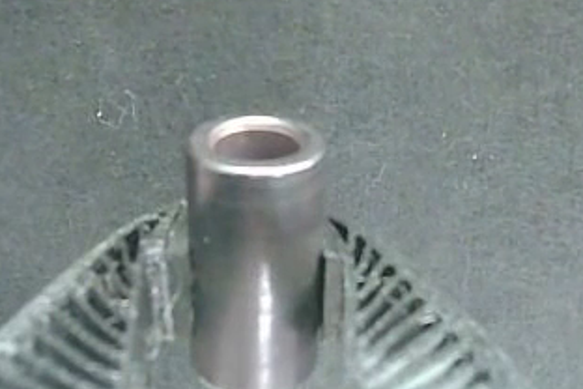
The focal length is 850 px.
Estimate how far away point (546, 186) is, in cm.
24.3
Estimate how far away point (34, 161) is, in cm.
22.3
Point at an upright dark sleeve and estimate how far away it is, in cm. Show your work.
Pixel: (256, 182)
Endpoints: (191, 258), (320, 258)
Span in pixels = 320 - 191 = 129 px
True span ≈ 1.8 cm
Depth = focal length * true span / span in pixels = 850 * 1.8 / 129 = 11.9 cm
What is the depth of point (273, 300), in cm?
11.5
